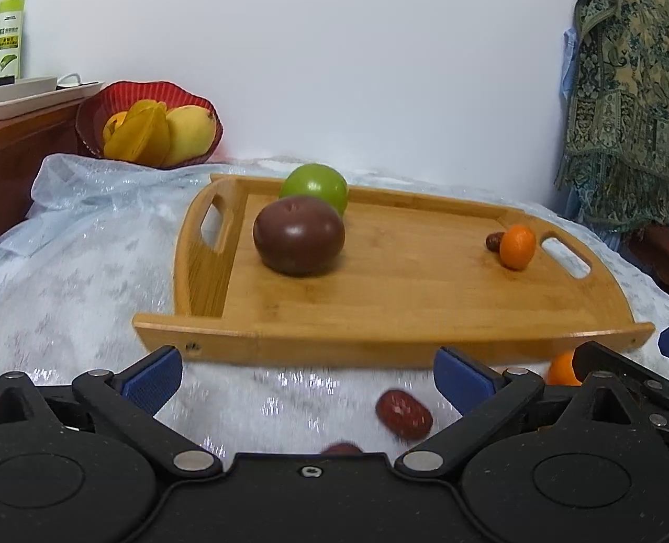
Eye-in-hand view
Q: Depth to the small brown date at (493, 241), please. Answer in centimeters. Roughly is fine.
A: 36cm
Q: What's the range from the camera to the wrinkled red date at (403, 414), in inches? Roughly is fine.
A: 7in
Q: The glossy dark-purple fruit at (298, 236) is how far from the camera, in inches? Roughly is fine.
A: 10in
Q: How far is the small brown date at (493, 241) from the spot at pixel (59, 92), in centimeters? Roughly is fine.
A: 57cm
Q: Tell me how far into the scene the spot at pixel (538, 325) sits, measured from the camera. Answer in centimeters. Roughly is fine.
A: 26cm
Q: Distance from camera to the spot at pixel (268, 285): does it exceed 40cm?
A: no
